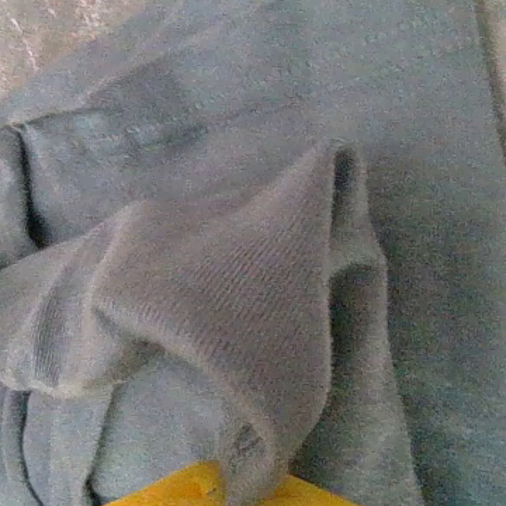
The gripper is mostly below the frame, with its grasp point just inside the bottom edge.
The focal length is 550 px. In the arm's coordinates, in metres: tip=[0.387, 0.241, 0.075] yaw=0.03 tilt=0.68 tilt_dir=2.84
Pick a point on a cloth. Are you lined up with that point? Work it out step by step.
Cloth: at (253, 225)
Spot straight below the gripper: (310, 433)
Error right in the image ≈ -0.004 m
Error up in the image ≈ 0.044 m
Image right, in the arm's axes = (cos(yaw), sin(yaw)) = (cos(0.03), sin(0.03)) = (1.000, 0.030)
Image up, in the arm's axes = (-sin(yaw), cos(yaw)) = (-0.030, 1.000)
Move = error right * image right + error up * image up = -0.004 * (1.000, 0.030) + 0.044 * (-0.030, 1.000) = (-0.005, 0.044) m
New position = tip + move = (0.387, 0.241) + (-0.005, 0.044) = (0.382, 0.285) m
Length of the move = sqrt((-0.005)^2 + 0.044^2) = 0.044 m
Lined up (within 0.02 m)? 0.044 >= 0.02, so no
